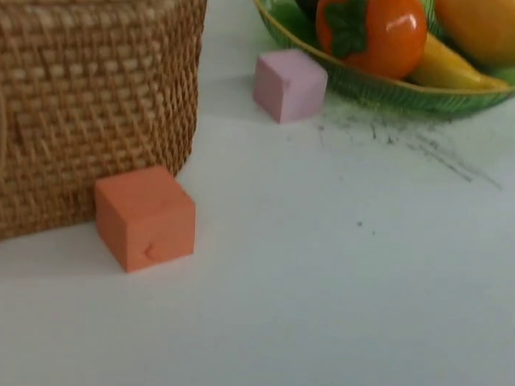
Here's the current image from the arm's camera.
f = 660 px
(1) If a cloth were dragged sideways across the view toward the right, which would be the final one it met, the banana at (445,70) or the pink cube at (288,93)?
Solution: the banana
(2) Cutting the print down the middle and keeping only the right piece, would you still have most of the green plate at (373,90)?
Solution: yes
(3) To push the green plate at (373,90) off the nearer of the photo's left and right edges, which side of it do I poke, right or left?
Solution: left
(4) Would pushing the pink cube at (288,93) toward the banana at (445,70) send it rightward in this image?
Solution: yes
